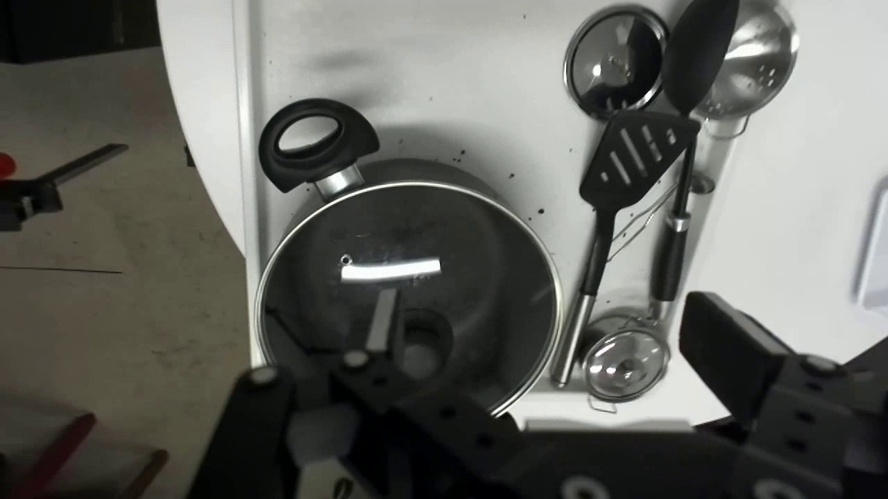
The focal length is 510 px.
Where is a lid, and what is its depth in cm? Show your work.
Location: (618, 44)
Opposite edges: (566, 55), (660, 67)
Span in the image = √((660 - 566)² + (67 - 55)²) = 95 px
Physical span ≈ 8.5 cm
Distance = focal length · physical span / span in the image = 510 · 8.5 / 95 = 45.6 cm
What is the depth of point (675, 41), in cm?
43.1
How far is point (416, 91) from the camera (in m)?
0.457
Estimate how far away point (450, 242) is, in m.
0.509
